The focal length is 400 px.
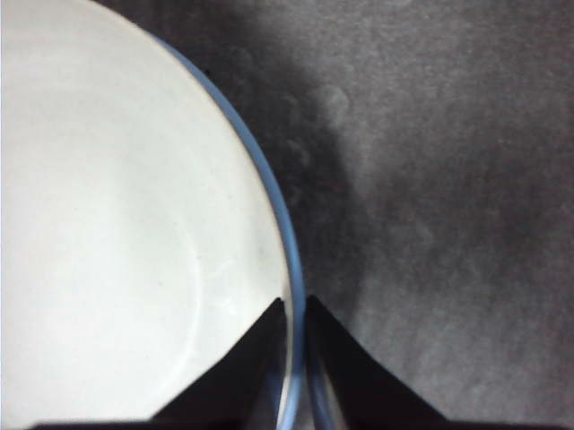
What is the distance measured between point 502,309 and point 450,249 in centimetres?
2.3

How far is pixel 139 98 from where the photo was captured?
0.142m

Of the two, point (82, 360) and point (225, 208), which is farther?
point (82, 360)

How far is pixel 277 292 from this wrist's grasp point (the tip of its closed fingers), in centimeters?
1.0

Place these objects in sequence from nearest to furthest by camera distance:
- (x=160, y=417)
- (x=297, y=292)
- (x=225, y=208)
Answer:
(x=160, y=417) < (x=297, y=292) < (x=225, y=208)

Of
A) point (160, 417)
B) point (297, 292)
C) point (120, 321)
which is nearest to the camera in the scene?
point (160, 417)

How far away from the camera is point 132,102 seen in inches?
5.67

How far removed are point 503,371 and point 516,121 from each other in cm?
7.5

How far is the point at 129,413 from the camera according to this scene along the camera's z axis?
15.8 cm

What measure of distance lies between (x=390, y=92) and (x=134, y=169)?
9.5cm

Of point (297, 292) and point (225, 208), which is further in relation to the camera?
point (225, 208)

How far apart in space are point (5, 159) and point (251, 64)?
4.35 inches

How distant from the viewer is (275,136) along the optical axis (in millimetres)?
141

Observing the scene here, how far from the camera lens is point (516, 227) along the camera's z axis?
0.394 ft

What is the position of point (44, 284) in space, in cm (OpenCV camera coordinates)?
(-10.3, 2.9, 16.7)

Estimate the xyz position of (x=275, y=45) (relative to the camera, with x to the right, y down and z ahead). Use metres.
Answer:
(-0.006, -0.058, 0.139)

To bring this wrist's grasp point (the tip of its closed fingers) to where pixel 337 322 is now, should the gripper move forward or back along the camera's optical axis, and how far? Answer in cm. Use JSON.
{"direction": "back", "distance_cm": 2.1}

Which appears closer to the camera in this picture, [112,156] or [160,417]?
[160,417]

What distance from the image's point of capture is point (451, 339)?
5.02 inches

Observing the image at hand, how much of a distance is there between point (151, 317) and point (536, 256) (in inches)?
5.22

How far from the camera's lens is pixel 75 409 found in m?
0.165

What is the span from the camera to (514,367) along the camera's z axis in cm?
12.2

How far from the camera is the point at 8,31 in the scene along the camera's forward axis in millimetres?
149

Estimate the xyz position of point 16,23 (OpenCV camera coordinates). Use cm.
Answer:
(-10.1, -6.9, 14.6)

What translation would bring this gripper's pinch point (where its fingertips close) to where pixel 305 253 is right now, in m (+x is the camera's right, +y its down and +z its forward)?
(0.003, -0.016, 0.017)

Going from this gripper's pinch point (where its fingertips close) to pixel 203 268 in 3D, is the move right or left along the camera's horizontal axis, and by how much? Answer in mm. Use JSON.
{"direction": "left", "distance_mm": 34}

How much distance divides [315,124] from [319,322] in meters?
0.067
